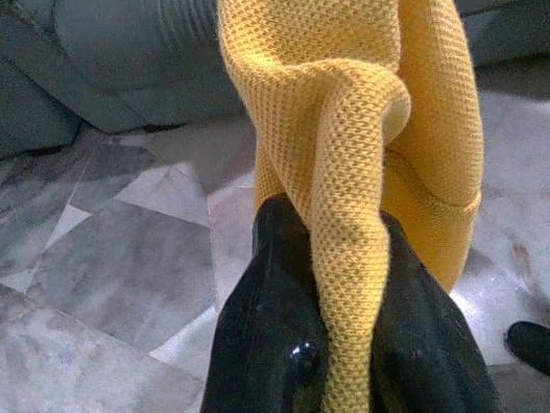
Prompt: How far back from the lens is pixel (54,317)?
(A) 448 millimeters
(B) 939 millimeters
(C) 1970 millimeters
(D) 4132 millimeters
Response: B

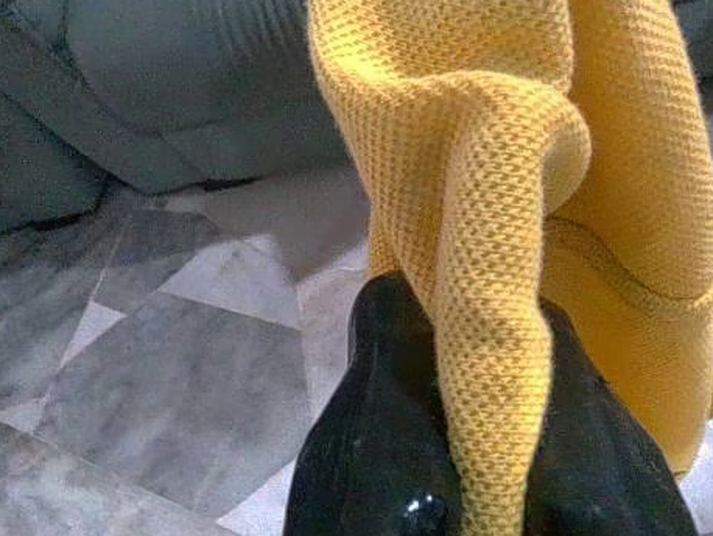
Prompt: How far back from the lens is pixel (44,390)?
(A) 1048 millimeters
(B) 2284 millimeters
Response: A

